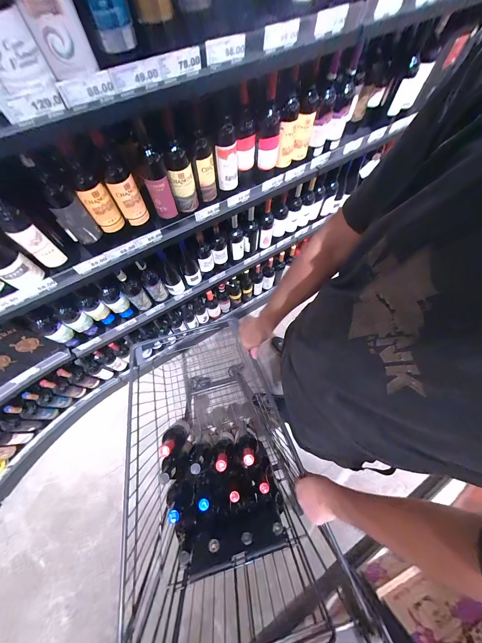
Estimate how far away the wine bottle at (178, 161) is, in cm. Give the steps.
Endpoints: (164, 110), (190, 214)
Physical size ~ 29.5 cm
Size in pixels = sqrt((190 - 164)**2 + (214 - 110)**2) = 107 px
Focal length ~ 230 px
Distance from the camera = focal length * physical size / size in pixels = 230 * 29.5 / 107 = 63.4 cm
